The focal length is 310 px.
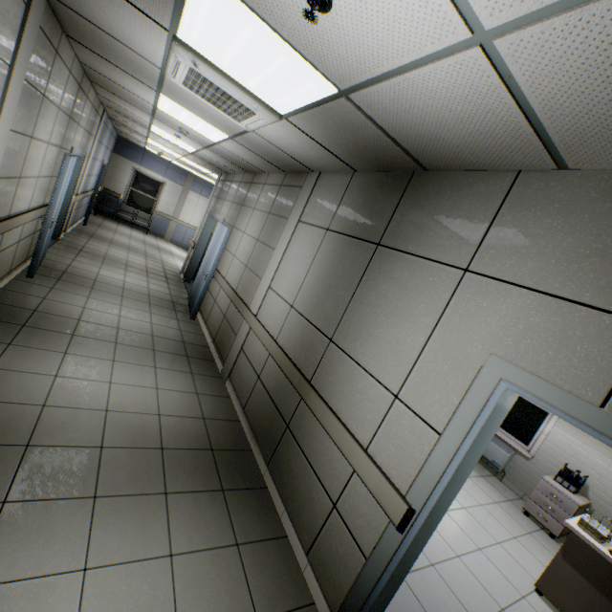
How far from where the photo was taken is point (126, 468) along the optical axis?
2576 mm

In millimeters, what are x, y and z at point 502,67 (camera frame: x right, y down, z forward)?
(830, -1007, 1292)

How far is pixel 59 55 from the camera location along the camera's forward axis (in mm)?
3518

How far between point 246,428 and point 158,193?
44.3ft

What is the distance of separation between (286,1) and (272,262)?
10.2ft

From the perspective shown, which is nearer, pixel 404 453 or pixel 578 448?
pixel 404 453

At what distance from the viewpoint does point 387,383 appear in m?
2.30

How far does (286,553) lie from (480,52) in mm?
3413

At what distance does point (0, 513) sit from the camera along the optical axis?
1.91m

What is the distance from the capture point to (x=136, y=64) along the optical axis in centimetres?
329

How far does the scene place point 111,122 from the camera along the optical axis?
9305mm

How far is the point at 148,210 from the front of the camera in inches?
548

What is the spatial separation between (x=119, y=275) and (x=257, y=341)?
4.69 m

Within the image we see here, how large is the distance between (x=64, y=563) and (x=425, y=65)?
337 cm

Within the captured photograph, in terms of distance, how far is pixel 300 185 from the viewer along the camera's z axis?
4457 mm

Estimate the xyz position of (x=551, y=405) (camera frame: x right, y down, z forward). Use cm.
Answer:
(118, 48, 148)

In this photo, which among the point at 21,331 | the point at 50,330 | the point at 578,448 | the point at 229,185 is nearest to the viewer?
the point at 21,331

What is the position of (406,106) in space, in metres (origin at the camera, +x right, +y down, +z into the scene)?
(0.60, -1.19, 1.83)

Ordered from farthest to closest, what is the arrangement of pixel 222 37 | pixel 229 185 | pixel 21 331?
1. pixel 229 185
2. pixel 21 331
3. pixel 222 37

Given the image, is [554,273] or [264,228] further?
[264,228]

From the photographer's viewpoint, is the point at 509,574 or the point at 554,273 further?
the point at 509,574

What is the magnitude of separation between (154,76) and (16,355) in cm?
336

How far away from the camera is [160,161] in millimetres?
13352
